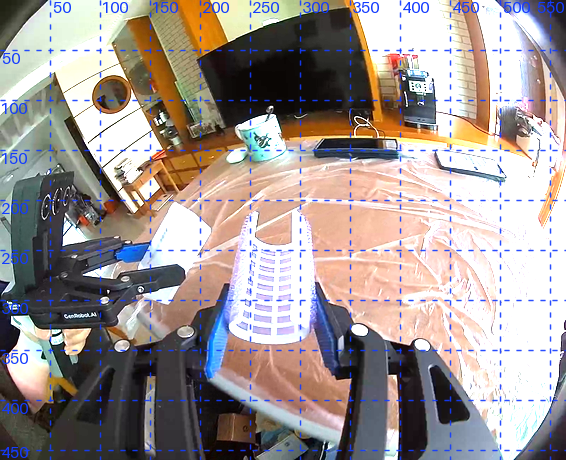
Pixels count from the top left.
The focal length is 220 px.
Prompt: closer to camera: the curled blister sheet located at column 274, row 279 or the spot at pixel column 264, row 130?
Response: the curled blister sheet located at column 274, row 279

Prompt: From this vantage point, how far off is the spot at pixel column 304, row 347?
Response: about 0.16 metres

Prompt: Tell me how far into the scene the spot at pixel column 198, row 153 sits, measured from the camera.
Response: about 1.87 metres

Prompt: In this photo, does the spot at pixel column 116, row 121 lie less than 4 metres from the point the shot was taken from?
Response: yes

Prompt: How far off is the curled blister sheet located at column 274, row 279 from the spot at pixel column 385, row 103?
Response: about 1.75 metres

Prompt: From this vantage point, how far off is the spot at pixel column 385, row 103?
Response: about 1.24 metres

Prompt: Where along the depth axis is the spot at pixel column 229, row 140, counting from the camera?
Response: about 1.67 metres

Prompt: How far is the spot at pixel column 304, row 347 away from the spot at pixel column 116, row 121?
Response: about 2.97 metres

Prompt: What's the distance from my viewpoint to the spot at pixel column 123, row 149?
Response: about 2.04 metres

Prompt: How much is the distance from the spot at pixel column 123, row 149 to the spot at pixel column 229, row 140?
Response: about 1.52 metres

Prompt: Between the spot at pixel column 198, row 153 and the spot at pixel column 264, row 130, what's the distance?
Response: about 1.73 metres

